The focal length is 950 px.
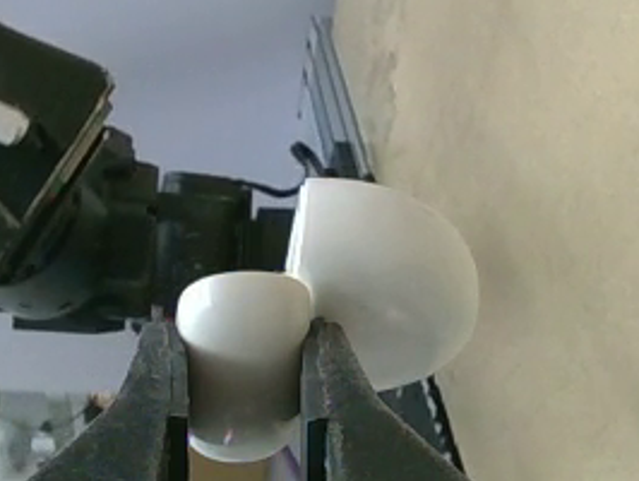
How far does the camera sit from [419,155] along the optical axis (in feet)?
1.637

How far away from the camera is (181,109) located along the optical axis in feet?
2.817

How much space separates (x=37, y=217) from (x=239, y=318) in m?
0.121

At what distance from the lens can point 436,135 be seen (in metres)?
0.468

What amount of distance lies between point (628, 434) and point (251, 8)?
0.614 meters

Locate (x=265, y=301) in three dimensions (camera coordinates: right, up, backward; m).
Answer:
(-0.008, -0.009, -0.133)

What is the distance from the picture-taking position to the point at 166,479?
90mm

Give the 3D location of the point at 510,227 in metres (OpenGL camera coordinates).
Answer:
(0.072, 0.005, -0.365)

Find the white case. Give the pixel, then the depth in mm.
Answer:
(243, 347), 131 mm

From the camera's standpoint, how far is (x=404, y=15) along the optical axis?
0.539 meters

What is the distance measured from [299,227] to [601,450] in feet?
0.573

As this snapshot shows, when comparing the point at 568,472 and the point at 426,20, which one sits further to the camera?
the point at 426,20

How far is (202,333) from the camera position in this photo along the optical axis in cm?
13.2

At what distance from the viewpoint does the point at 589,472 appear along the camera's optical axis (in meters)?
0.290

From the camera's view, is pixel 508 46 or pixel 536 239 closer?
pixel 536 239

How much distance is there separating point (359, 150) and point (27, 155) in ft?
1.436

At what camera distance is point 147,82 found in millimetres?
840

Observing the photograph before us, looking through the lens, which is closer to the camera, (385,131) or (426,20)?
(426,20)
